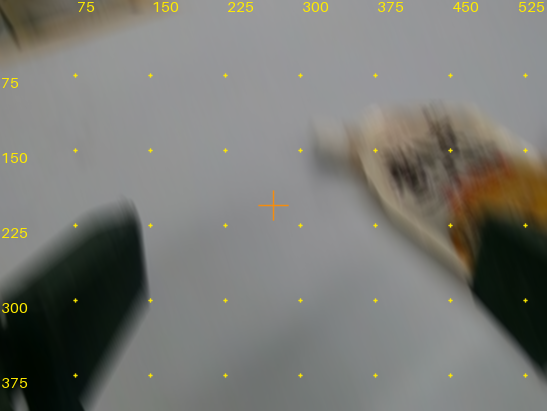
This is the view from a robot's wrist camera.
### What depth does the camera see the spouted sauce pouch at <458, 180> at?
0.185 m

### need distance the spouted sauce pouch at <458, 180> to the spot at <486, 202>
0.019 m

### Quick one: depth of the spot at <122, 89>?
0.284 m

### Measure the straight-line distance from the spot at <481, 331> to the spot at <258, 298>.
0.092 m

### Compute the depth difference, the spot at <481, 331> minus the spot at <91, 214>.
-0.055 m

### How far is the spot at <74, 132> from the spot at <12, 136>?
0.046 m

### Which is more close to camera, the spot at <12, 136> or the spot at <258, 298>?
the spot at <258, 298>

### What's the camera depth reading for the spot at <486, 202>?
0.171 m

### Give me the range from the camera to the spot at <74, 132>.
0.255 m

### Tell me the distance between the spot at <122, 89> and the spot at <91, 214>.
0.124 m

